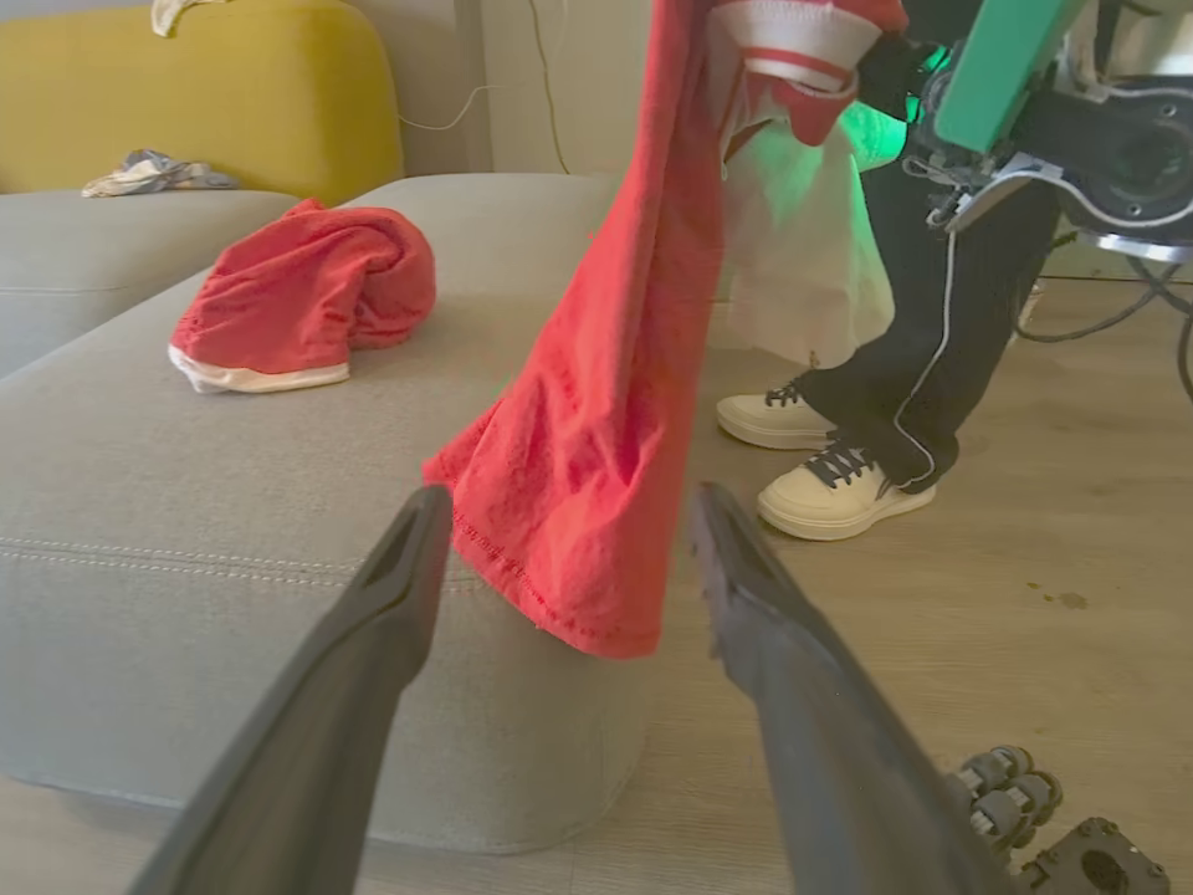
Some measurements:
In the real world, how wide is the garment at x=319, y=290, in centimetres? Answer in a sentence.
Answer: The garment at x=319, y=290 is approximately 11.0cm in width.
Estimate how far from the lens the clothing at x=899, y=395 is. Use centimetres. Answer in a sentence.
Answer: In this image, the depth of the clothing at x=899, y=395 is roughly 75.4cm.
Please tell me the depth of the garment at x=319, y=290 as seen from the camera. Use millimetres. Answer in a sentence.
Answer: The estimated depth of the garment at x=319, y=290 from the camera is 415mm.
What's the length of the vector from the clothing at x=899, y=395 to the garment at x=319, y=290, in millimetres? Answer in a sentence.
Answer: The vector from the clothing at x=899, y=395 to the garment at x=319, y=290 has a length of 664mm.
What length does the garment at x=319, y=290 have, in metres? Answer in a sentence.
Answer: The span of the garment at x=319, y=290 along its longest direction is 0.184m.
